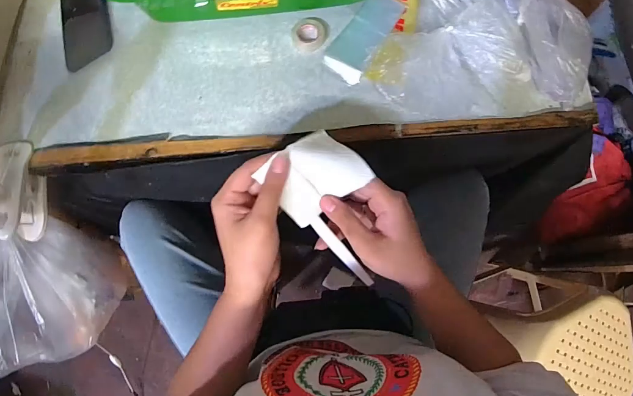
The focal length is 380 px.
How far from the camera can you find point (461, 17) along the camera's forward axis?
0.404m

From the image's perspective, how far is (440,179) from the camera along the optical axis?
1.913ft

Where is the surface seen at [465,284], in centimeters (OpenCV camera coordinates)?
(24.9, 15.5, 59.6)

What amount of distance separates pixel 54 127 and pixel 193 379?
366 mm

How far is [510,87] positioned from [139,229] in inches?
23.38

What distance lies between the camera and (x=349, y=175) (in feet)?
1.133

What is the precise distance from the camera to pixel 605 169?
0.942 meters

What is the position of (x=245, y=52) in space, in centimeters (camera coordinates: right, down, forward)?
(-9.1, -17.7, 43.5)

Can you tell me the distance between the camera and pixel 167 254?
0.541 m

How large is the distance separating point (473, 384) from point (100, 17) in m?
0.648

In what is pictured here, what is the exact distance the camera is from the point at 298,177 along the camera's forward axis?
34.3 cm

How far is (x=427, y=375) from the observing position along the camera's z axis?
0.296 meters

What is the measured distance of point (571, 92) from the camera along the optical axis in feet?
1.300

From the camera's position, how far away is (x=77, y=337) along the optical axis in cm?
53.8

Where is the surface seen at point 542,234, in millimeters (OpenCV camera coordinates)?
(780, 151, 1138)
